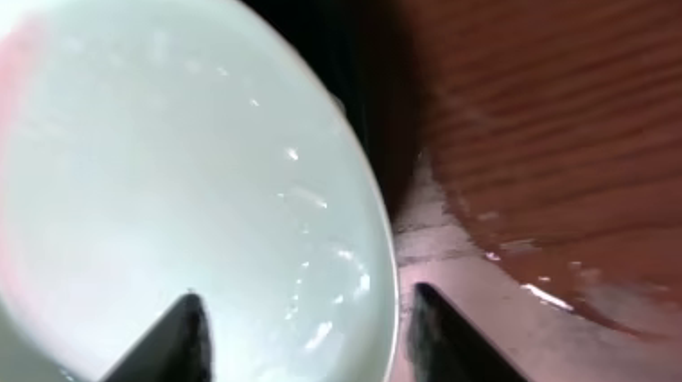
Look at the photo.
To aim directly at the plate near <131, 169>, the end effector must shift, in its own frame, down.
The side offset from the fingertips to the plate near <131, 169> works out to 5.4 centimeters left.
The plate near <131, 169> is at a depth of 19.5 centimeters.
